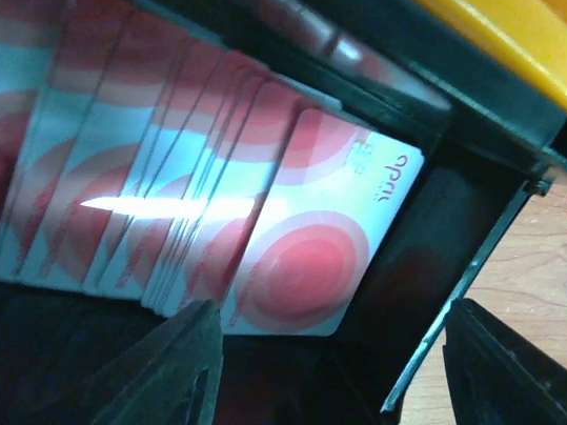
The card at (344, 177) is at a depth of 14.0 centimeters.
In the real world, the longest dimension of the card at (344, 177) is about 8.2 centimeters.
